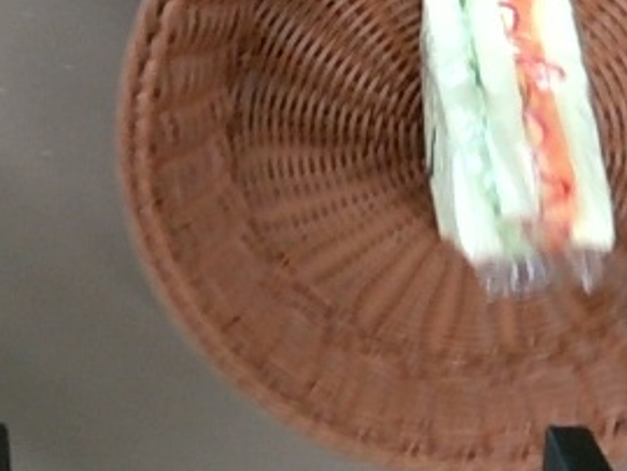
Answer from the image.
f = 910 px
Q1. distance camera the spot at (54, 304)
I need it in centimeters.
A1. 46.0

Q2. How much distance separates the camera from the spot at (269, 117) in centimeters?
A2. 39.8

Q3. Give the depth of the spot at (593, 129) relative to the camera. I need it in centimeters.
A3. 28.9

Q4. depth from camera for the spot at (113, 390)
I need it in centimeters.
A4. 47.5

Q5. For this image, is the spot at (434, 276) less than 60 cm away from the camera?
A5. yes

